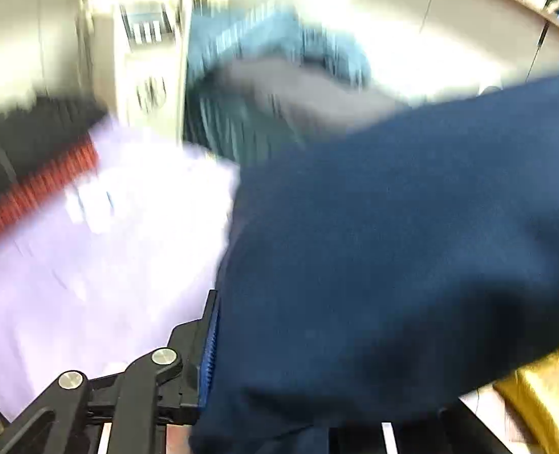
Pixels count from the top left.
[INFO] point x=256, y=122 camera range: 141 centimeters
[INFO] point x=307, y=134 camera range: 123 centimeters
[INFO] point x=235, y=36 camera range: 141 centimeters
[INFO] point x=265, y=55 camera range: 155 centimeters
[INFO] point x=70, y=22 camera range: 108 centimeters
[INFO] point x=459, y=19 camera range: 112 centimeters
